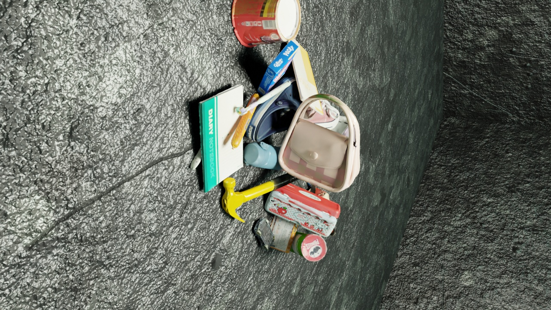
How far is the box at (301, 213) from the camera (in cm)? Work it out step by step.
Edges: (269, 194), (336, 224)
True size parallel to the image plane ≈ 20.7 cm
Apparent size = √((336 − 269)² + (224 − 194)²) = 73 px
Focal length ≈ 390 px
Depth = focal length × true size / apparent size = 390 × 20.7 / 73 = 110.6 cm
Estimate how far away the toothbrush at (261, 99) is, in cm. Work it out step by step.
Edges: (235, 112), (294, 80)
True size parallel to the image plane ≈ 15.8 cm
Apparent size = √((294 − 235)² + (112 − 80)²) = 67 px
Depth = focal length × true size / apparent size = 390 × 15.8 / 67 = 92.0 cm
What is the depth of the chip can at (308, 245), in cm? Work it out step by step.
Edges: (291, 247), (327, 247)
True size parallel to the image plane ≈ 10.6 cm
Apparent size = 327 − 291 = 36 px
Depth = focal length × true size / apparent size = 390 × 10.6 / 36 = 114.8 cm
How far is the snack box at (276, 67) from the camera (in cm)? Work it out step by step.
Edges: (298, 42), (258, 92)
True size parallel to the image plane ≈ 14.8 cm
Apparent size = √((298 − 258)² + (92 − 42)²) = 64 px
Depth = focal length × true size / apparent size = 390 × 14.8 / 64 = 90.2 cm
